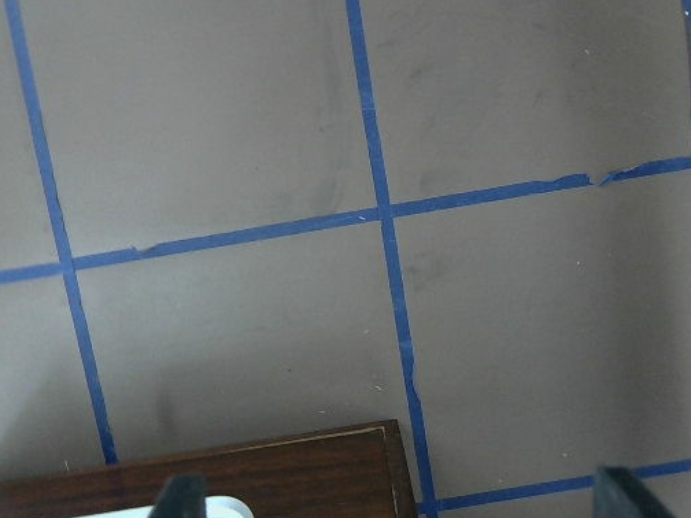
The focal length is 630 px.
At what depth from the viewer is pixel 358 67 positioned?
1.520 ft

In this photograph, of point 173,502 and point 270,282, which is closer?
point 173,502

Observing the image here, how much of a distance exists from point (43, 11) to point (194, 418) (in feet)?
1.07

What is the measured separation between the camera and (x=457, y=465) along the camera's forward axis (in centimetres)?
51.0

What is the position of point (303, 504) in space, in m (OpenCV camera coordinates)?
(-0.026, 0.152, 0.396)

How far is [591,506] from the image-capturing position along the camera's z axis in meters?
0.51

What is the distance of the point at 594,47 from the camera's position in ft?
1.50

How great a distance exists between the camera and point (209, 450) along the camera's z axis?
50.3 cm

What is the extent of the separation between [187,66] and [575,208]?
309 millimetres

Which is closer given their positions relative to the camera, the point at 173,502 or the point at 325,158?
the point at 173,502

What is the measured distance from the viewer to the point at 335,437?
19.18 inches

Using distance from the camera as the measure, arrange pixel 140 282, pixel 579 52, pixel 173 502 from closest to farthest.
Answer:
pixel 173 502, pixel 579 52, pixel 140 282

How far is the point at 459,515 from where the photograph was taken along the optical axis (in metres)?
0.52

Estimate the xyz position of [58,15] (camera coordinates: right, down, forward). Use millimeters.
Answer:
(-209, -178, 460)

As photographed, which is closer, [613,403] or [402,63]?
[402,63]

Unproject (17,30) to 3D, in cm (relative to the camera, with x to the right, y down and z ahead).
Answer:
(-24.0, -16.7, 46.2)

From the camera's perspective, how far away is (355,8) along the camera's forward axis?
1.499 ft

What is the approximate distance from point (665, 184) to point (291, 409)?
1.100 ft

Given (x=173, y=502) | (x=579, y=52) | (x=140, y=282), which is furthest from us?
(x=140, y=282)

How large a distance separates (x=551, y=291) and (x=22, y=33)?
0.44 m

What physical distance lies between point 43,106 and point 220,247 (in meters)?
0.17

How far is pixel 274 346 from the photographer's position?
49.7cm

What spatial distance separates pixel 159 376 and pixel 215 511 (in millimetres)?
184
